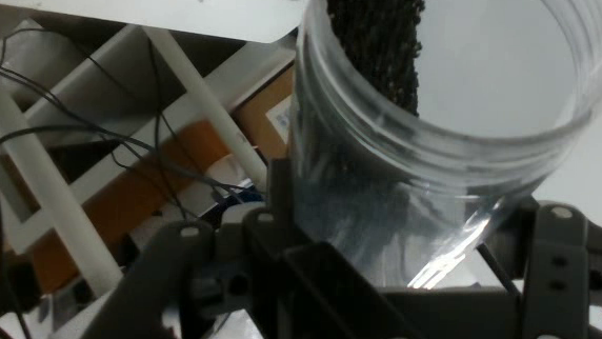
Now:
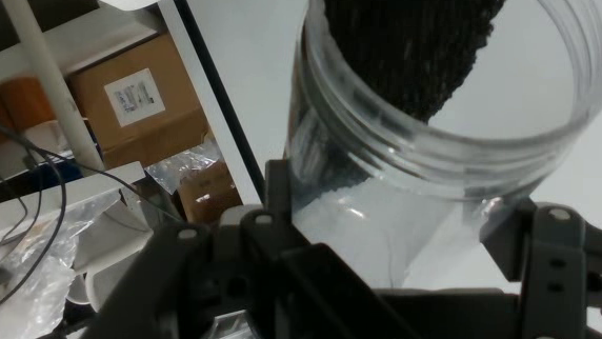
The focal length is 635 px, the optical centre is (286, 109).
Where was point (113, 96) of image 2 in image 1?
[275, 120]
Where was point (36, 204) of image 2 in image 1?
hidden
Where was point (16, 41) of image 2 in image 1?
[183, 91]
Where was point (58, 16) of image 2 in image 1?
[211, 60]
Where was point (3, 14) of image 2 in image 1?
[167, 69]
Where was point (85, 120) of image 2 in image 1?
[256, 148]
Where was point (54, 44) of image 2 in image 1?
[215, 86]
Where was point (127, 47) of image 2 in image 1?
[278, 73]
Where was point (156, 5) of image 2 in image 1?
[295, 28]
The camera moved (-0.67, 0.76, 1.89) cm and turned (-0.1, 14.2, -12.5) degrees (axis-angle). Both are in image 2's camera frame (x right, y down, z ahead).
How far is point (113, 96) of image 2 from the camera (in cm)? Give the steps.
Same point in image 1: (275, 120)
Lens distortion: small
Without the rotation = (275, 120) rotated by (0.1, -14.2, 12.5) degrees = (113, 99)
Parallax in y = 99 - 96 = 3 px, too small to triangulate
Depth: about 131.7 cm
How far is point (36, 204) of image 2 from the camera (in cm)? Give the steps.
Same point in image 1: hidden, so can't triangulate
Depth: about 78.4 cm
